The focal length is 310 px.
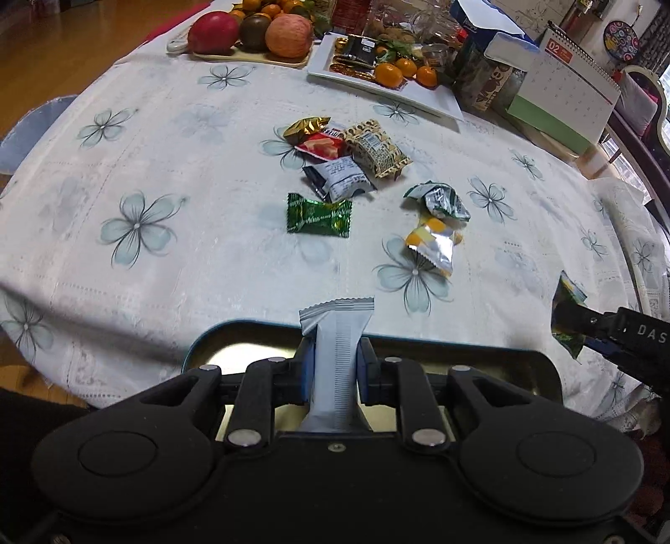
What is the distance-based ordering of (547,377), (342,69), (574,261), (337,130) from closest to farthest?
1. (547,377)
2. (337,130)
3. (574,261)
4. (342,69)

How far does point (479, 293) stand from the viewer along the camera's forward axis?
28.7 centimetres

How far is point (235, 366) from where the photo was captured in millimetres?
198

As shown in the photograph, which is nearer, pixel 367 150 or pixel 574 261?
pixel 367 150

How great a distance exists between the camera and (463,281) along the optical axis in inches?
11.35

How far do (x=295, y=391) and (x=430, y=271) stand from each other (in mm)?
212

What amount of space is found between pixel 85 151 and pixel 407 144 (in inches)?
15.58

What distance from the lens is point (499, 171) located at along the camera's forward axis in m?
0.406

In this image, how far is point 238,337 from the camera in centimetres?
19.8

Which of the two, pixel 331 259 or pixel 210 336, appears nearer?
pixel 210 336

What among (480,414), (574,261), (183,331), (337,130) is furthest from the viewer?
(574,261)

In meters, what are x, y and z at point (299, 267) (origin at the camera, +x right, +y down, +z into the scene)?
(-0.032, -0.005, 0.252)

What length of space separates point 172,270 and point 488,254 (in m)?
0.311

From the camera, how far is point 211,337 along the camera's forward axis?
0.180m

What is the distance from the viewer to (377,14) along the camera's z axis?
0.485m

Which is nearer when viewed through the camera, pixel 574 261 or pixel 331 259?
pixel 331 259

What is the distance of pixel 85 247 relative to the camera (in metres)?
0.206

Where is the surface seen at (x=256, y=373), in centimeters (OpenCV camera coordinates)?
(-2.6, 3.2, 9.3)

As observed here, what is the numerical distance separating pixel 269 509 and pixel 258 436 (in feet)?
0.069

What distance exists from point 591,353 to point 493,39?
1.525 ft

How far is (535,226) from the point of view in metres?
0.369

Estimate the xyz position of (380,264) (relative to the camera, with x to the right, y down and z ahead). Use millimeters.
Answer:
(37, -8, 272)

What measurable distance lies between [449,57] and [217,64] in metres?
0.404
